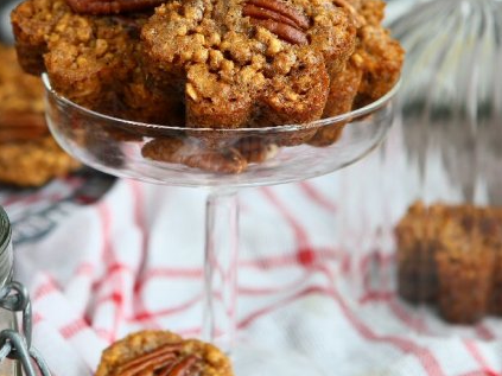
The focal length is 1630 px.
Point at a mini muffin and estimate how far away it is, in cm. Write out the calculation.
Position in the image: (248, 38)
Opposite edges: (151, 17), (345, 62)
Apparent size = √((345 − 151)² + (62 − 17)²) = 199 px
Real size ≈ 6.3 cm
Distance from the camera = focal length × real size / apparent size = 1630 × 6.3 / 199 = 51.6 cm
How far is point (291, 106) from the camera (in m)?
0.511
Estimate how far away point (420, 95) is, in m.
0.691
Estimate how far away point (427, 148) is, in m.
0.694
